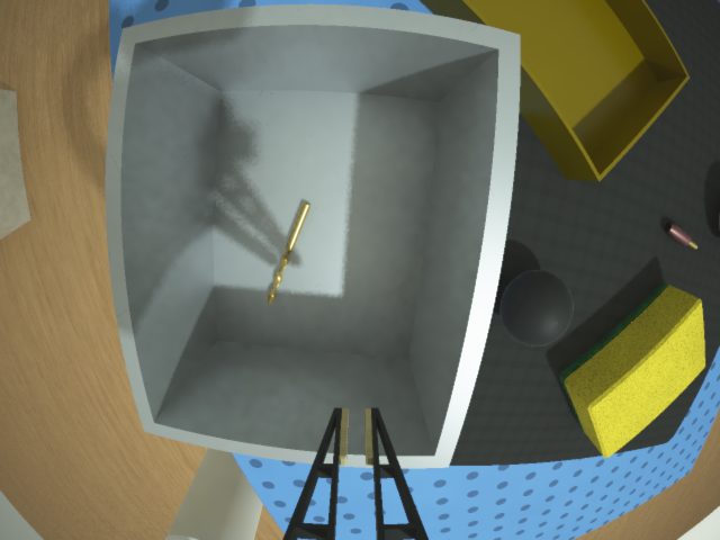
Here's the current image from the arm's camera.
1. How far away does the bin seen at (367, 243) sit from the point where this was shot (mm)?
I'd say 169 mm.
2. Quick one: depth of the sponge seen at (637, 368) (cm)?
15.0 cm, roughly.
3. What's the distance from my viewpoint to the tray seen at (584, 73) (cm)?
That's 14.3 cm.
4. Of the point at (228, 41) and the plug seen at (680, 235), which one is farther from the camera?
The plug seen at (680, 235) is the farther one.
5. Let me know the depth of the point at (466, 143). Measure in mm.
It's 108 mm away.
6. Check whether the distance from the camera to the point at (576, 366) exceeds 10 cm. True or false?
True.
